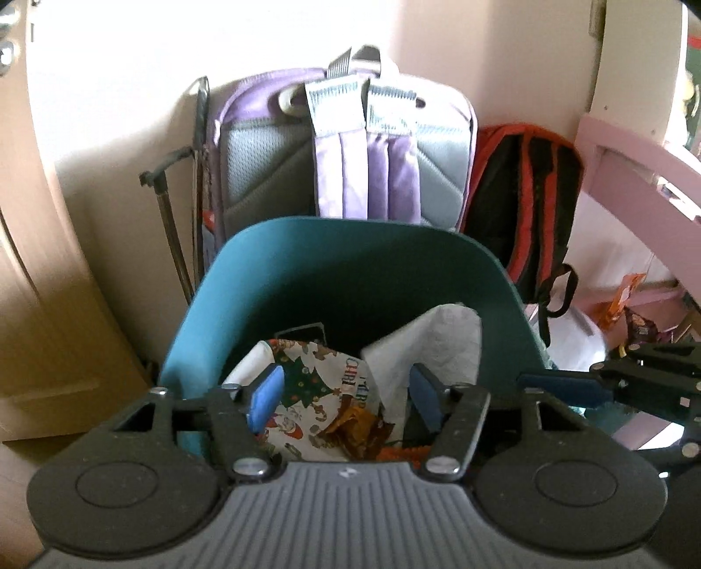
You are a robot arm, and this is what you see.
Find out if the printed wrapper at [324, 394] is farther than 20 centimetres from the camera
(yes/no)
Yes
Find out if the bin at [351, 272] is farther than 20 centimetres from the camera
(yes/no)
Yes
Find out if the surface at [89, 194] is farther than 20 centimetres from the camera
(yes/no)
Yes
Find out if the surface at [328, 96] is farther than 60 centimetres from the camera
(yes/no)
No
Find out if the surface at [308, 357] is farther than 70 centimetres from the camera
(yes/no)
No
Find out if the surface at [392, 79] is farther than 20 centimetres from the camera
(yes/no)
Yes
